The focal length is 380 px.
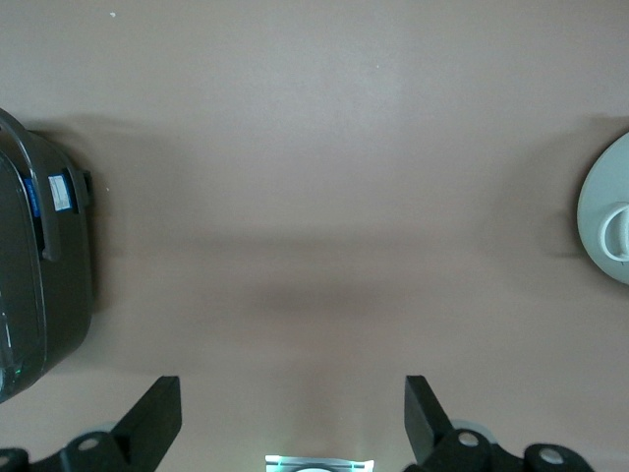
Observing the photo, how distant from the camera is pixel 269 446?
67.8cm

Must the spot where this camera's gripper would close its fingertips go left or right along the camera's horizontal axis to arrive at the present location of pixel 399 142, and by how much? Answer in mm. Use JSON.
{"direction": "right", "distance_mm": 130}

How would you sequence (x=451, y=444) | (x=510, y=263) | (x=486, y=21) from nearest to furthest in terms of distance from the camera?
(x=451, y=444) < (x=486, y=21) < (x=510, y=263)

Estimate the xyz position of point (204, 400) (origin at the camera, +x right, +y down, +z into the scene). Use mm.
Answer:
(-196, 280, 661)

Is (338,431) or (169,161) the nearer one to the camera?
(169,161)

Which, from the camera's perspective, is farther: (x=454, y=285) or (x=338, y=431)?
(x=338, y=431)

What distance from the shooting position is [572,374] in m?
0.63

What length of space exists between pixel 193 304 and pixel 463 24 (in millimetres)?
580

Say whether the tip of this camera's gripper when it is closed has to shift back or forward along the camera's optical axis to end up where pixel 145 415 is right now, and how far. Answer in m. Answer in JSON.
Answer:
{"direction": "back", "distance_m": 0.043}

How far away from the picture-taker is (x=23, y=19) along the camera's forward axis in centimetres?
53.1

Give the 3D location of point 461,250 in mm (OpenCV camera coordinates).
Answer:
(224, 15, 592)

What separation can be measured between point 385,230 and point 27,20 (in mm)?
592

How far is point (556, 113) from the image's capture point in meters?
0.54

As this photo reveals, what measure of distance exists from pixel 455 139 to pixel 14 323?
0.61 metres

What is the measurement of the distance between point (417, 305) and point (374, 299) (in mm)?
69

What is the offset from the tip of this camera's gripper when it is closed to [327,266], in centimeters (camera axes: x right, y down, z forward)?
(2.6, -2.0, 43.8)

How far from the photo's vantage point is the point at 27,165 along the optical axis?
0.44 m

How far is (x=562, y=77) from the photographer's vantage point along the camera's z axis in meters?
0.53

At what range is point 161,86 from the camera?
1.796ft

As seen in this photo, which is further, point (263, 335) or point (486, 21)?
point (263, 335)

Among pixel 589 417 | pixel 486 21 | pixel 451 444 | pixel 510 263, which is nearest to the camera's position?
pixel 451 444

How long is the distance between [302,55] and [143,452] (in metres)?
0.53

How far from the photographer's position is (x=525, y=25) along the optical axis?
520mm

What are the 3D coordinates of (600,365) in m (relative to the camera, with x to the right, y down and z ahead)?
(0.471, 0.208, 0.630)

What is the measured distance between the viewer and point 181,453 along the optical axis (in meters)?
0.69

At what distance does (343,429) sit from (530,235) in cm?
45.0

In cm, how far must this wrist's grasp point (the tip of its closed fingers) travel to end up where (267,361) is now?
50.3
